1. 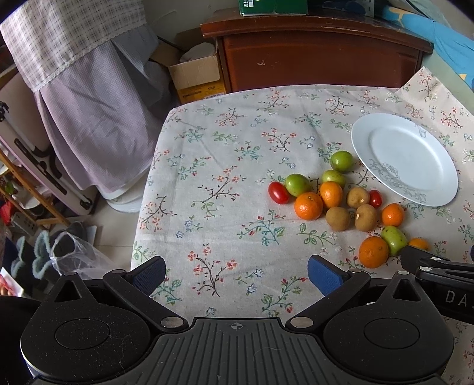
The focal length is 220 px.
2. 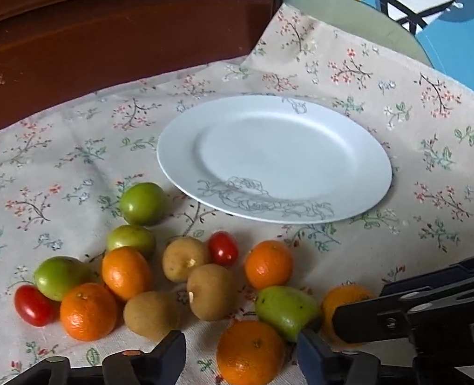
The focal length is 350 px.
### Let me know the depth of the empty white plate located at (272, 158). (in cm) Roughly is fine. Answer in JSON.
{"result_cm": 31}

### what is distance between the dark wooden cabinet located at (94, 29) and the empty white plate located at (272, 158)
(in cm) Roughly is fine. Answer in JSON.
{"result_cm": 25}

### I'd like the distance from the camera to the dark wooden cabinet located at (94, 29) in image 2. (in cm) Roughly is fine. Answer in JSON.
{"result_cm": 34}

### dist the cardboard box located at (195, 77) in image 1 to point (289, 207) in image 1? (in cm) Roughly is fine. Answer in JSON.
{"result_cm": 43}

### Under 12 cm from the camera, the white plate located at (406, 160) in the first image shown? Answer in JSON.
{"result": false}

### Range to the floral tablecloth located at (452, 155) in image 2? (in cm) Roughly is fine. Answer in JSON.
{"result_cm": 33}

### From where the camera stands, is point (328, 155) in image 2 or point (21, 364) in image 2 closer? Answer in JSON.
{"result": "point (21, 364) in image 2"}

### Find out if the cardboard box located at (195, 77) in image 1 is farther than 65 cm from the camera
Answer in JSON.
{"result": false}

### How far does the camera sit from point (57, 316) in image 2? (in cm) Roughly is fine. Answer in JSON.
{"result_cm": 18}

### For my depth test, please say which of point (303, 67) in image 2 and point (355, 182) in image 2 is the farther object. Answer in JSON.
{"result": "point (303, 67) in image 2"}

